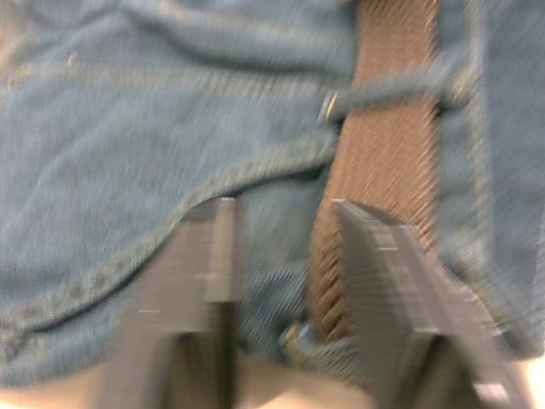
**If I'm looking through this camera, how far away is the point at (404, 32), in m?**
0.170 m.

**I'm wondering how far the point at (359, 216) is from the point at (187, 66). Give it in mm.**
153 mm.

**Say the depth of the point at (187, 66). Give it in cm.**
20.7 cm.

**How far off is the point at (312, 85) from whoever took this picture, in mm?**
179 mm.

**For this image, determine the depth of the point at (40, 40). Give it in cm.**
25.6 cm.

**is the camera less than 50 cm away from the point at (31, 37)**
Yes.

